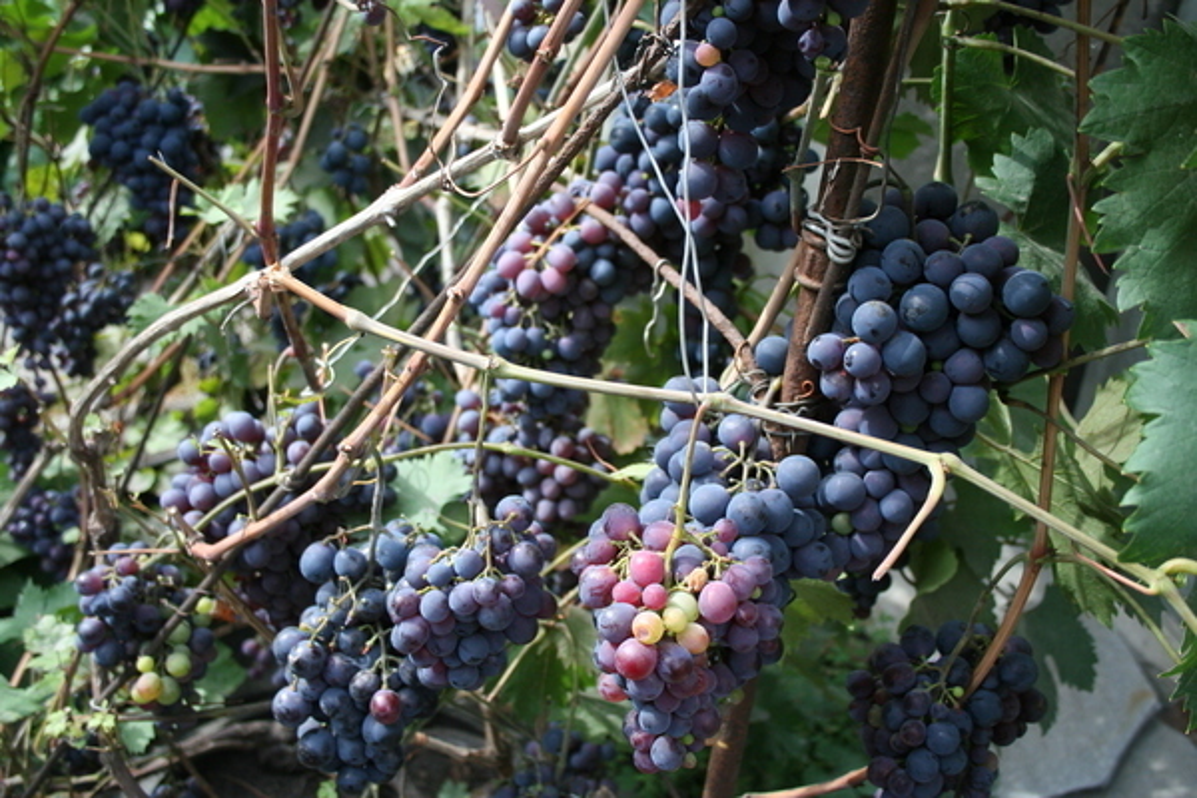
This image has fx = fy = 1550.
- How far is the bunch of grapes at (922, 356) from me, looking through this camera?
- Around 63.9 cm.
- Straight-line distance, the surface at (880, 511) to the surface at (769, 362)?
- They're about 8.5 cm apart.
- Give me the direct distance from the bunch of grapes at (922, 356) to the green leaf at (1004, 100).
- That's roughly 18.5 cm.
- what is distance of the green leaf at (1004, 100) to the camera
- That's 75.6 cm.
